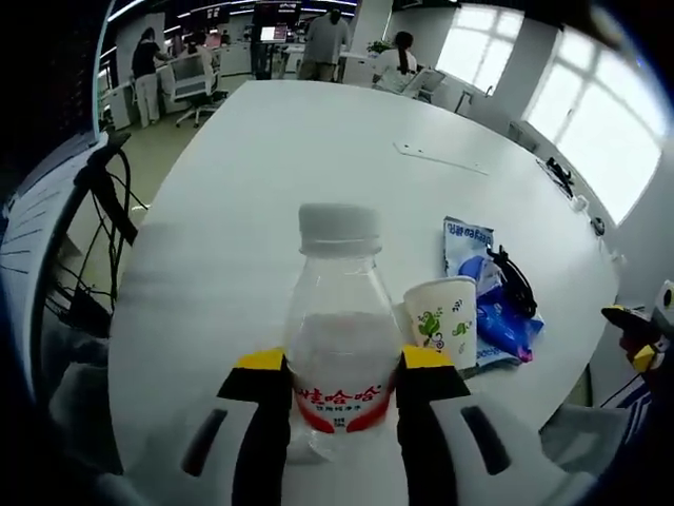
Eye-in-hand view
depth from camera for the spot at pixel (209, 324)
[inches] Its depth is about 7.2 in.
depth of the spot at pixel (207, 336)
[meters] That's 0.176 m.
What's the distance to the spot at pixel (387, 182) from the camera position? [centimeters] About 35.7 cm.
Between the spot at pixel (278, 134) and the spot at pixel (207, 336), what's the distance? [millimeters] I'd say 389 mm.
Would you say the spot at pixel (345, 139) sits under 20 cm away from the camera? no
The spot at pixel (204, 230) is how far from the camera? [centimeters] Roughly 24.2 cm.
